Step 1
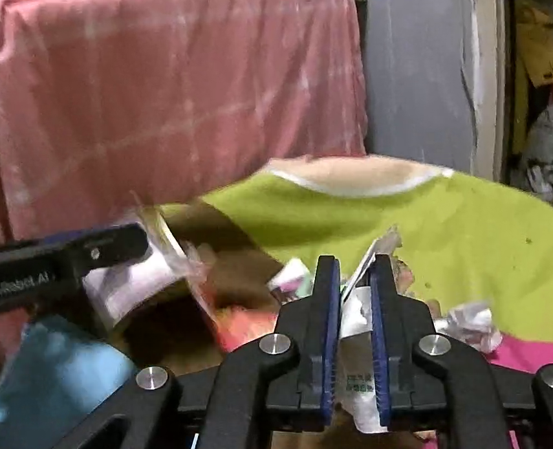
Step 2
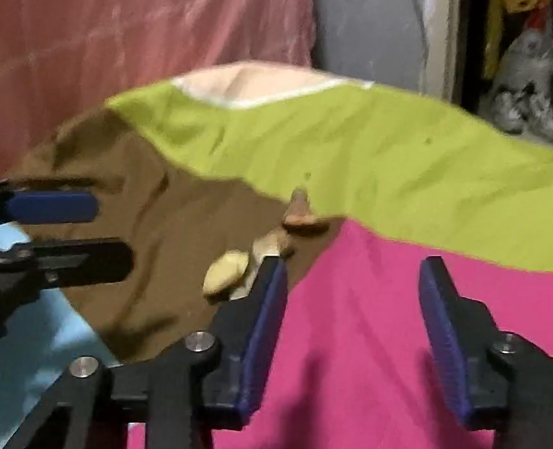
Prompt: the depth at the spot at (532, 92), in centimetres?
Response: 121.0 cm

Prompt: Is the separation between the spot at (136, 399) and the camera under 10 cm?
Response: yes

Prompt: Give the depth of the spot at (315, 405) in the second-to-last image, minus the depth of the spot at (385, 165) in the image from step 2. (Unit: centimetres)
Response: -20.2 cm

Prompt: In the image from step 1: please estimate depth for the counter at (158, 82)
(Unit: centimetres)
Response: 35.7 cm

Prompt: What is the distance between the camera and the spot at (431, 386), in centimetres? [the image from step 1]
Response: 7.2 cm

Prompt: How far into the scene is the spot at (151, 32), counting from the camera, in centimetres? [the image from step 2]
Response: 41.0 cm

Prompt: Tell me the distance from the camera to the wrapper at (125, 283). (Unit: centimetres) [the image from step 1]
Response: 21.1 cm

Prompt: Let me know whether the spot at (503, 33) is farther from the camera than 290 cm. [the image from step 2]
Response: no

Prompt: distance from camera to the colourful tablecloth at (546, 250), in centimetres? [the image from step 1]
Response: 26.2 cm

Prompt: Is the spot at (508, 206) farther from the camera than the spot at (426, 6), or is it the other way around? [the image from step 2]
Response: the spot at (426, 6)

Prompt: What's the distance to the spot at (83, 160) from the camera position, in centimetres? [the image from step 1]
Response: 32.7 cm

